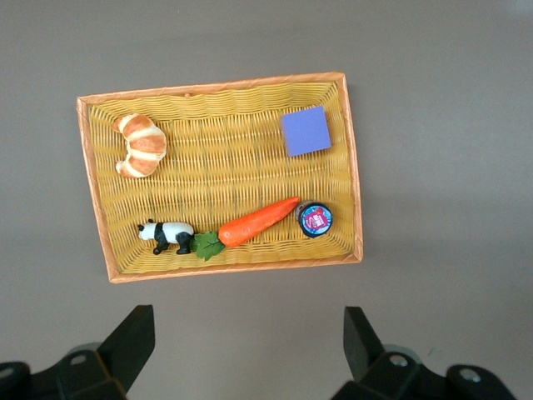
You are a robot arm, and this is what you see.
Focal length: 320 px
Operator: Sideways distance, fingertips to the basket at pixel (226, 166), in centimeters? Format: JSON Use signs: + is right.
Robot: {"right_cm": -6.0}
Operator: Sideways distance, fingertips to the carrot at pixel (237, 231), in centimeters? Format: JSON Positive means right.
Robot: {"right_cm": -4.0}
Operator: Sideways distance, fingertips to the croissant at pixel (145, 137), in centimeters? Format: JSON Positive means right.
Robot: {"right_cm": -17.6}
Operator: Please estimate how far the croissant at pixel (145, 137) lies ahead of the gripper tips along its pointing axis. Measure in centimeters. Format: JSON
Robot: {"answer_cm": 33.2}
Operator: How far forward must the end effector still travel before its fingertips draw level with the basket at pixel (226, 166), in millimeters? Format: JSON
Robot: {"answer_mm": 379}
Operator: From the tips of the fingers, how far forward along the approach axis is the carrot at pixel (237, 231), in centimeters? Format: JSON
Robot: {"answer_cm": 34.6}
